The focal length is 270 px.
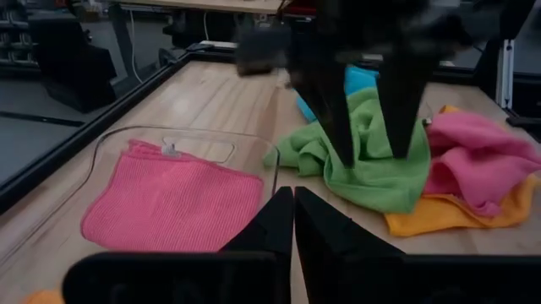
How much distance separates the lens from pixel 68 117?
82.52 inches

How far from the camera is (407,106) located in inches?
7.45

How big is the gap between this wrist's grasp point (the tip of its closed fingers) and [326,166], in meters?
0.26

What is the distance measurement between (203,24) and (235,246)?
7.885ft

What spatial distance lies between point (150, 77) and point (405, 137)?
0.56 metres

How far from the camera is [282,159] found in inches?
15.10

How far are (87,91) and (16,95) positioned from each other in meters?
0.76

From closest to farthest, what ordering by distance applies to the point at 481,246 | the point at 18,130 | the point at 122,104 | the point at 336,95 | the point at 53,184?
the point at 336,95 < the point at 481,246 < the point at 53,184 < the point at 122,104 < the point at 18,130

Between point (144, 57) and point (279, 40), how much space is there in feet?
10.73

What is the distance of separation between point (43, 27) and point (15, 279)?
229.8 centimetres

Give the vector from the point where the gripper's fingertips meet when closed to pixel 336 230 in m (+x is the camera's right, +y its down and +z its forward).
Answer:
(0.006, 0.000, -0.041)

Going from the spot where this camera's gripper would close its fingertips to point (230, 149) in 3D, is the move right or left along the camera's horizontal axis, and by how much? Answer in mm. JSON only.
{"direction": "left", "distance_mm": 75}

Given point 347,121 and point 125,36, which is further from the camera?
point 125,36

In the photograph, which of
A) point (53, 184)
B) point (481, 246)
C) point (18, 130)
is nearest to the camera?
point (481, 246)

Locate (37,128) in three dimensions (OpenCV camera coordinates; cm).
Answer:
(-170.4, -18.7, 196.2)

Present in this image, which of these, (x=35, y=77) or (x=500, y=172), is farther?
(x=35, y=77)

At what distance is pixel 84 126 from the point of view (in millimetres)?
429

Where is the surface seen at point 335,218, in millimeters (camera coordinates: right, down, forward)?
(17, 18, 76)

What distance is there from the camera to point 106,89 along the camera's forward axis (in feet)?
7.50

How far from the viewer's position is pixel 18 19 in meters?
2.24

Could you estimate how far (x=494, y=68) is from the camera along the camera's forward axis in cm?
63.4

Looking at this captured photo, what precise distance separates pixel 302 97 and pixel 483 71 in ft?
2.22

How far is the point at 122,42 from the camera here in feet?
8.23

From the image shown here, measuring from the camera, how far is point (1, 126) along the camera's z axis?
197.4 cm

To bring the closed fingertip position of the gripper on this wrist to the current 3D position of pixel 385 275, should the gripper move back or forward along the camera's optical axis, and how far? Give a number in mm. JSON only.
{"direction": "back", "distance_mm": 70}

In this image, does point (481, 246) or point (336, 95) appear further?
point (481, 246)

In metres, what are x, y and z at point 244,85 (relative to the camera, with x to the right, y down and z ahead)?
(-0.062, -0.154, 0.613)
